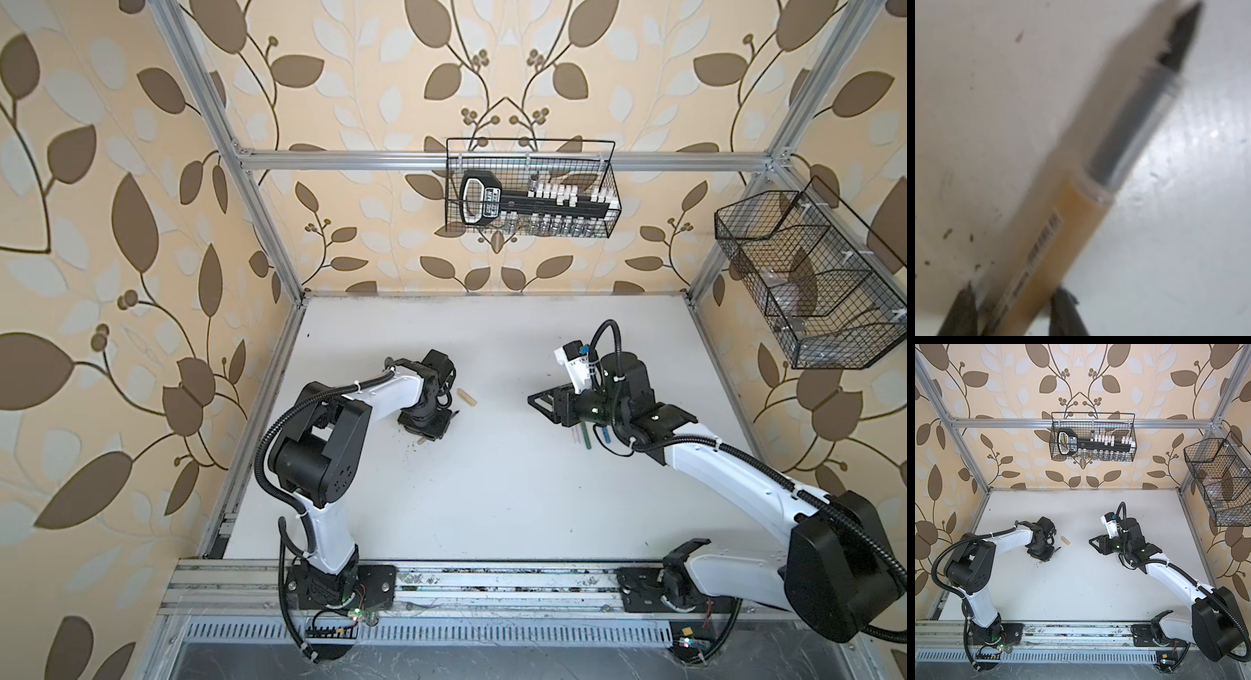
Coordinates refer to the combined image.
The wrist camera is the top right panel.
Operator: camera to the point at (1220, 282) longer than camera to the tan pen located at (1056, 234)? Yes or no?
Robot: yes
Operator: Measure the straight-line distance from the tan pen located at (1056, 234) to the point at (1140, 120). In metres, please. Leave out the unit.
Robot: 0.032
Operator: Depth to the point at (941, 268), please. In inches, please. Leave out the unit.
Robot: 3.5
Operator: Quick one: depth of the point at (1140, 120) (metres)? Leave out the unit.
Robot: 0.073
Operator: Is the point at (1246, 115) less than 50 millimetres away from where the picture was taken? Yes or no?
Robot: no
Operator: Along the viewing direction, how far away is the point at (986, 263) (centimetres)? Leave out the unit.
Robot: 9.0
